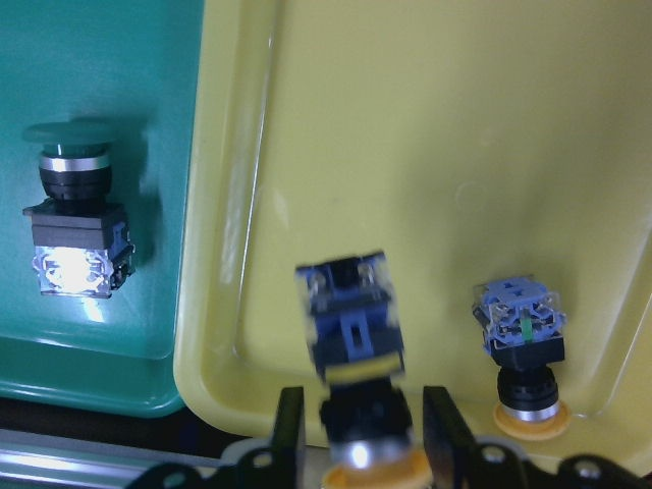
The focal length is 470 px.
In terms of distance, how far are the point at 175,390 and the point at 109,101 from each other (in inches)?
5.77

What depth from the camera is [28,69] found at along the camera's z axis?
8.71 inches

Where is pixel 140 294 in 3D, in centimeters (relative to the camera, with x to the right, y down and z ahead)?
(-10.0, 2.7, 25.3)

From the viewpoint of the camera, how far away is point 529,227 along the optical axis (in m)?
0.241

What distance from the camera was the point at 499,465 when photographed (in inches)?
4.23

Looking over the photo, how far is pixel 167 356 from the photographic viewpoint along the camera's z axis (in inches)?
10.30

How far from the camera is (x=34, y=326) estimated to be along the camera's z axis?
259 millimetres

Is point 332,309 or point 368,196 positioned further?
point 368,196

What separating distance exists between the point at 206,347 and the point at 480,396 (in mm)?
155

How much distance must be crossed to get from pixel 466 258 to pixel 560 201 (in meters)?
0.054

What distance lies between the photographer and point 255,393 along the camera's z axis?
9.83 inches

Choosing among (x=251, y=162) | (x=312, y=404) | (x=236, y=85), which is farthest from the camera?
(x=312, y=404)

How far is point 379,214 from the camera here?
240mm

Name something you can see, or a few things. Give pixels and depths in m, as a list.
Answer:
- blurred yellow button (350, 331): 0.159 m

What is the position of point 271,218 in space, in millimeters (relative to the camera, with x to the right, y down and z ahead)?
(-29, -13, 240)

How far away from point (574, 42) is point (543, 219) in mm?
83

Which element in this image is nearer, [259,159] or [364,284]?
[364,284]

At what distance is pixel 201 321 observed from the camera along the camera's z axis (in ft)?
0.744
